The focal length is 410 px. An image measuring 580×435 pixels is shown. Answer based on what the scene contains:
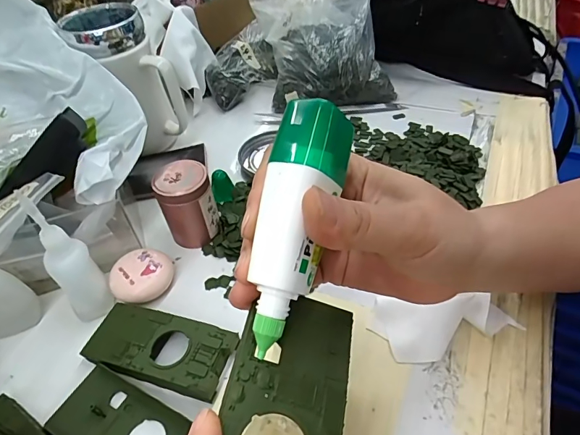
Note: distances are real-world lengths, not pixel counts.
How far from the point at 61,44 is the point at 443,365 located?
0.408 meters

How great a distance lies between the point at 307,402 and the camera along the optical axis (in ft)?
0.515

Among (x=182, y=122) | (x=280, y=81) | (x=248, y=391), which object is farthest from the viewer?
(x=280, y=81)

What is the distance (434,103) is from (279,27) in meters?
0.212

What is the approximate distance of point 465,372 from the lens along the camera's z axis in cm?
27.1

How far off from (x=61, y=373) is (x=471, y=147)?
1.378 ft

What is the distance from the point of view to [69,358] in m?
0.303

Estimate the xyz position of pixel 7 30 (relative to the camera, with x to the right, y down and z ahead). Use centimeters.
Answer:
(-24.5, -16.3, 37.0)

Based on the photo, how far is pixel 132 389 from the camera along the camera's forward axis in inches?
10.99

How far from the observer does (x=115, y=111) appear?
360mm

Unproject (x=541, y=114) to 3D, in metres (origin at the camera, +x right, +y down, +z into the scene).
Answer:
(0.284, -0.116, 0.465)

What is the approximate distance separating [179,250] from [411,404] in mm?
227

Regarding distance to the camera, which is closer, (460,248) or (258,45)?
(460,248)

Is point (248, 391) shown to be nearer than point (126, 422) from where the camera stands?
Yes

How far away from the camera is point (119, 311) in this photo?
0.317 meters

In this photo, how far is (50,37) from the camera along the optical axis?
377 millimetres

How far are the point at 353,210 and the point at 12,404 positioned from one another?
26.9 cm

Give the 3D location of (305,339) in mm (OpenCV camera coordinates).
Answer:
(7, 52, 173)

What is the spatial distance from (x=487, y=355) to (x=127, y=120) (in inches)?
12.96

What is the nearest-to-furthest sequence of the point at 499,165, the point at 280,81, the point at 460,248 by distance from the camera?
1. the point at 460,248
2. the point at 499,165
3. the point at 280,81

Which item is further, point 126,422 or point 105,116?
point 105,116

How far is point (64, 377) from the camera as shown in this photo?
0.961ft

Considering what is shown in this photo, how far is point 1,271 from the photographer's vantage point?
301mm
